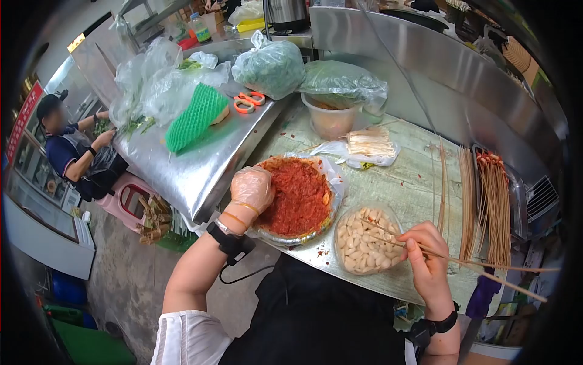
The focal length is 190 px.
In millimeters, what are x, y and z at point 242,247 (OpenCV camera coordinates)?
(-91, 130, 347)

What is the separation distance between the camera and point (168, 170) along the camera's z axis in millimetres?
428

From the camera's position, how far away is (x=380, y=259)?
0.32 m

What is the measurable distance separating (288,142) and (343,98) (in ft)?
0.72

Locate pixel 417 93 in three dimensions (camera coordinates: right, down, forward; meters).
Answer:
(0.406, -0.281, 0.438)

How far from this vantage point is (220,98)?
16.10 inches

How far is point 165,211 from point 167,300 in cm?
78.3

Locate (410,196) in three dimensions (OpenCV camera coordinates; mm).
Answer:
(324, 38, 419)

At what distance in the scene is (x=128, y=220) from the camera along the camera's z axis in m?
0.92

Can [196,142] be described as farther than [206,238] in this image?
Yes

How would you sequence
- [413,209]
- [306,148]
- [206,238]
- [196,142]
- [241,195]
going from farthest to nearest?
[306,148], [196,142], [413,209], [241,195], [206,238]

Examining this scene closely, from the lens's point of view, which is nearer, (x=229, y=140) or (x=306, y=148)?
(x=229, y=140)

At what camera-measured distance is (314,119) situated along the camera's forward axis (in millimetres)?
504

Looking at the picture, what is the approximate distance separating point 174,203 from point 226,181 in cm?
14.2

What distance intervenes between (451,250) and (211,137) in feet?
2.35

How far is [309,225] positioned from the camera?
1.365 feet

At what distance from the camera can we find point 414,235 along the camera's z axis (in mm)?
211

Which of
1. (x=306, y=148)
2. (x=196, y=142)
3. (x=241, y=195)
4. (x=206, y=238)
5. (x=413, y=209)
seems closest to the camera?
(x=206, y=238)

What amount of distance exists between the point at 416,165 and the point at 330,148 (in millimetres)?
269

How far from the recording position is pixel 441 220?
0.37 metres

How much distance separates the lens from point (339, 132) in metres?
0.49

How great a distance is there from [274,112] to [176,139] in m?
0.29

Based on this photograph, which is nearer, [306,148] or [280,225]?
[280,225]
